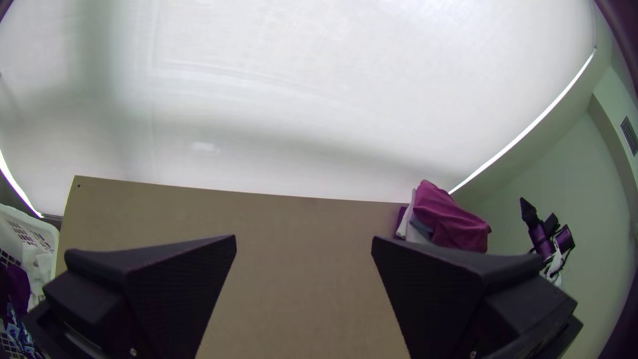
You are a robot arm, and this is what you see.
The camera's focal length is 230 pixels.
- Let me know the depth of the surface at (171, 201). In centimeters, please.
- 42.3 centimeters
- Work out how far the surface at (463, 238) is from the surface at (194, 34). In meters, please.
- 0.802 meters
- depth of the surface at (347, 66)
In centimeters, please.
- 35.7 centimeters
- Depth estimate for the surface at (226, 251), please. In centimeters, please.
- 9.3 centimeters
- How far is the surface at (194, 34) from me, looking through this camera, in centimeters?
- 24.8 centimeters
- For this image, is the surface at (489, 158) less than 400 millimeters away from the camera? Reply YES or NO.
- NO
